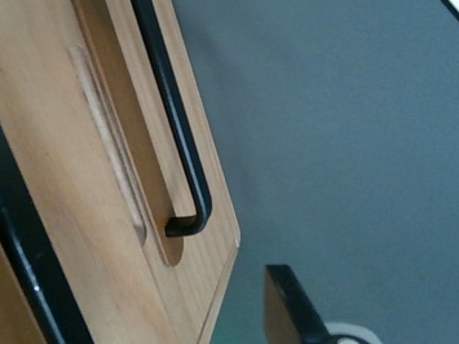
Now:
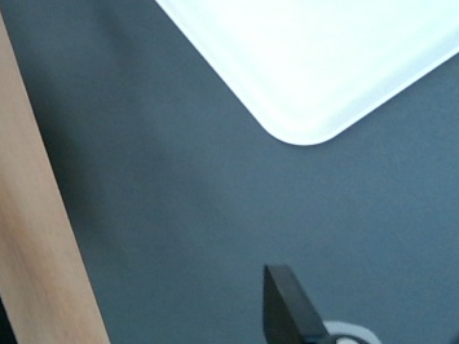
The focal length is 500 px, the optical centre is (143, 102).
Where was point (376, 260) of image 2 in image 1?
out of view
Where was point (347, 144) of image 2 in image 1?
out of view
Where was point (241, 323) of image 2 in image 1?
[430, 268]
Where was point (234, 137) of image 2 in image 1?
[449, 69]
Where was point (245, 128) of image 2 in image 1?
out of view
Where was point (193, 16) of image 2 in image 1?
out of view
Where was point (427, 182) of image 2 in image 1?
out of view
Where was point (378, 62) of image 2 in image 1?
out of view
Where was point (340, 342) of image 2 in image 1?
on the gripper
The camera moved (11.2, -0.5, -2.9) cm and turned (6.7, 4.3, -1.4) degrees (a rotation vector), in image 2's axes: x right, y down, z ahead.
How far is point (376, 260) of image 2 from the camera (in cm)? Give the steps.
Match in image 1: out of view, so can't triangulate
Depth ≈ 36.8 cm
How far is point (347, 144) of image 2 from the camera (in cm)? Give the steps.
Match in image 1: out of view, so can't triangulate
Depth ≈ 35.2 cm
